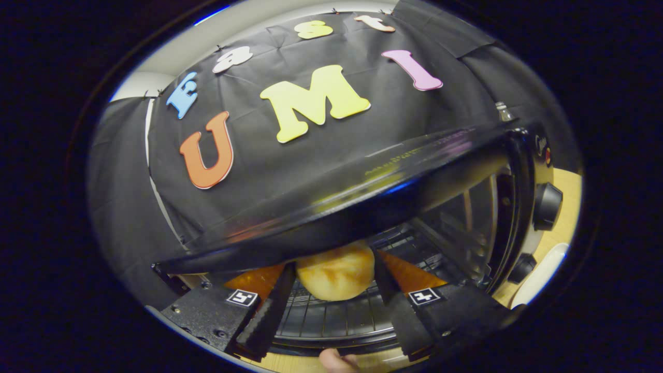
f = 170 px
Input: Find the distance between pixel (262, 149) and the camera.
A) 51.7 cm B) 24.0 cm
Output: A) 51.7 cm
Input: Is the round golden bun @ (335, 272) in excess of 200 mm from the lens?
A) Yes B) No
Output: B) No
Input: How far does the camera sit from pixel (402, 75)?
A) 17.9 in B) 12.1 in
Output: A) 17.9 in
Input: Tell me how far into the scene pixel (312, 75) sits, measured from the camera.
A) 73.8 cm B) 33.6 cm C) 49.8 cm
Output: C) 49.8 cm
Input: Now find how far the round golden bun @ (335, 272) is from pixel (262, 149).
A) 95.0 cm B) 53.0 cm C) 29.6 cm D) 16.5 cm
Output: B) 53.0 cm
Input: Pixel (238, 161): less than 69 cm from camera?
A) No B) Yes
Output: B) Yes
